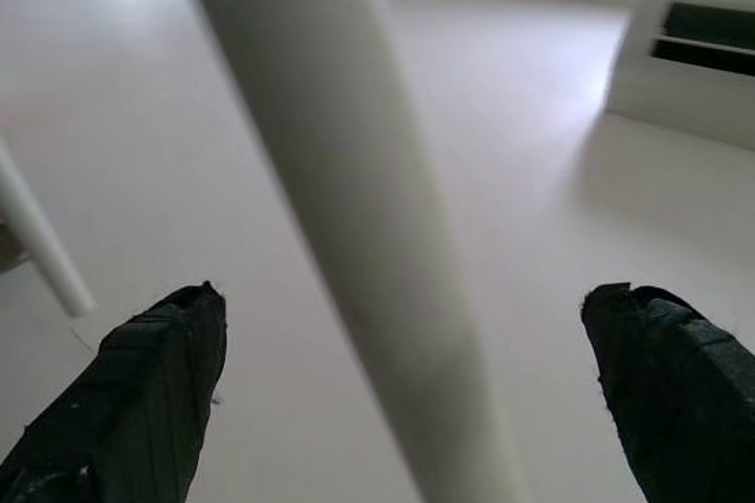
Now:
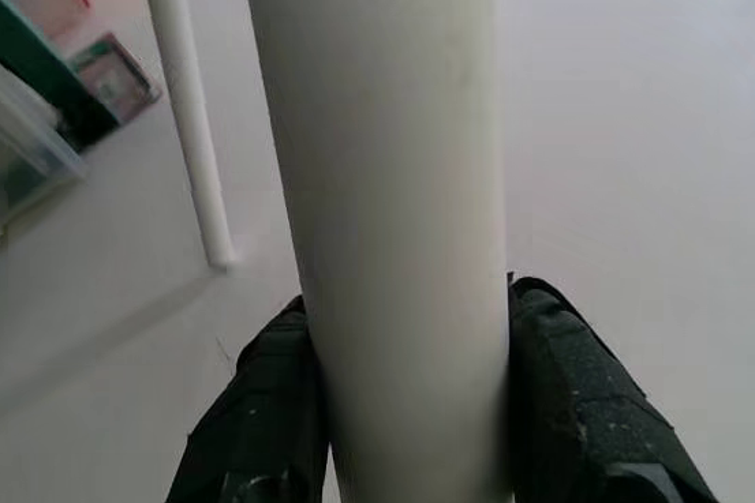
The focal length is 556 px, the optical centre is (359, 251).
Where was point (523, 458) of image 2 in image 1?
on the gripper
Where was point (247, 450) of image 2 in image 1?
on the gripper
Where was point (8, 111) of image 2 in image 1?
out of view
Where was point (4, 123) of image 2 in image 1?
out of view
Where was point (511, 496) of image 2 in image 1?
on the gripper
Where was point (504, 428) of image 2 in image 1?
on the gripper
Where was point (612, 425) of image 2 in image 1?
on the gripper
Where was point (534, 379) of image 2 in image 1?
on the gripper
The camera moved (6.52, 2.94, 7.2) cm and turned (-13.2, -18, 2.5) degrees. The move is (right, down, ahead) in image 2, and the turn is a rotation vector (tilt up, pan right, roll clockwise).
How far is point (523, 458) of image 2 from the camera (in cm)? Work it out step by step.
In image 1: it moves with the camera, so can't triangulate
Depth by eye: about 7.2 cm
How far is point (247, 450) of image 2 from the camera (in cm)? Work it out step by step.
In image 1: it moves with the camera, so can't triangulate
Depth by eye: about 6.0 cm
